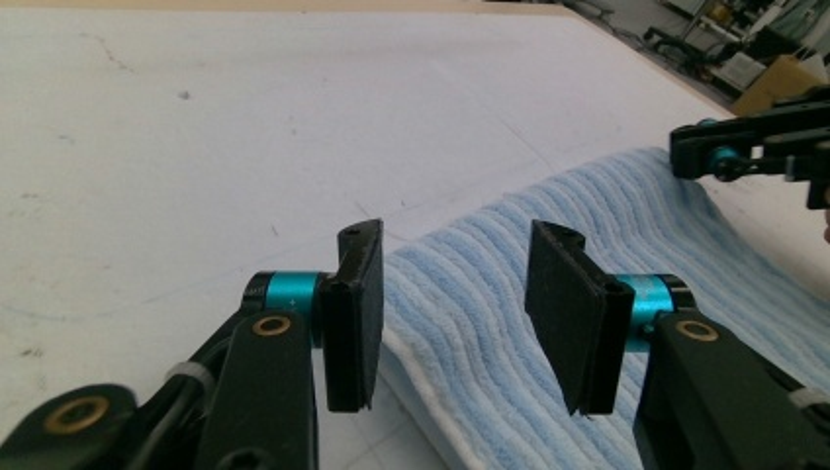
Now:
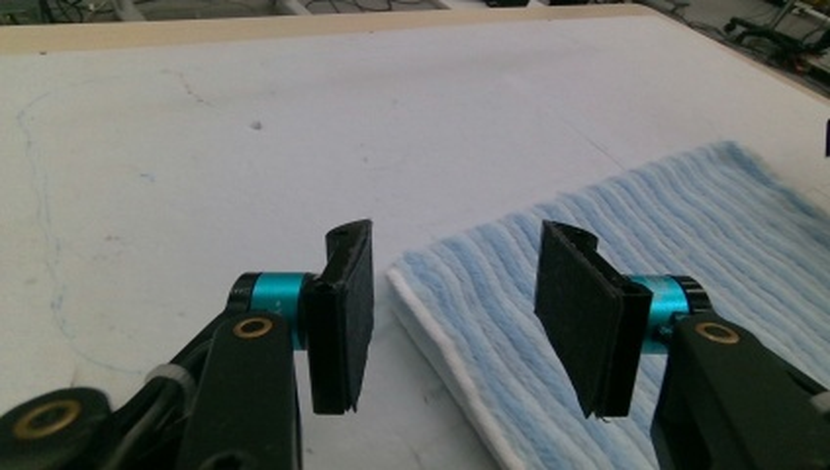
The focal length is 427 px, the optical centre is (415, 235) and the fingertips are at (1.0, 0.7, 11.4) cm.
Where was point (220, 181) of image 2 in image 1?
[147, 146]
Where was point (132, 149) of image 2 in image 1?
[48, 111]
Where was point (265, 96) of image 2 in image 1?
[193, 68]
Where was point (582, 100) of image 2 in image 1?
[503, 90]
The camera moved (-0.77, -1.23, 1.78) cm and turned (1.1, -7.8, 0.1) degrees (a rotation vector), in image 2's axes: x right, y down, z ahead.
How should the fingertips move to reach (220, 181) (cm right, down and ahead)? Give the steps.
Match in image 1: (147, 146)
Lens distortion: small
With the camera's turn undone = (147, 146) rotated by (-1.1, 7.8, -0.1) degrees = (223, 161)
Shift in y = 161 − 181 = -20 px
Pixels from centre = 161 − 235 = -74 px
Depth = (focal length × move down − pixels from centre × move ahead) / shift = (427 × (-1.23) − (-74) × 1.78) / (-20) = (-525.21 − (-131.72)) / (-20) = -393.49 / (-20) = 19.7 cm
Right of the camera = (x − centre x) × depth / focal length = (220 − 415) × 19.7 / 427 = -9.0 cm
Down from the camera = (y − centre y) × depth / focal length = (181 − 235) × 19.7 / 427 = -2.5 cm
From the fingertips = (right, down, depth) − fingertips = (-9.0, -2.5, 19.7) − (1.0, 0.7, 11.4) = (-10.0, -3.2, 8.3) cm
Would closing now pinch that exact spot? no
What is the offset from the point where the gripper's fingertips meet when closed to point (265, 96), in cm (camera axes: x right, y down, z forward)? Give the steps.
Match in image 1: (193, 68)
Lens distortion: small, but the shift is too small to rely on once the turn is undone
Depth ≈ 23.8 cm
Right of the camera = (x − centre x) × depth / focal length = (265 − 415) × 23.8 / 427 = -8.4 cm
Down from the camera = (y − centre y) × depth / focal length = (96 − 235) × 23.8 / 427 = -7.7 cm
From the fingertips = (right, down, depth) − fingertips = (-8.4, -7.7, 23.8) − (1.0, 0.7, 11.4) = (-9.4, -8.4, 12.4) cm
Would closing now pinch that exact spot? no
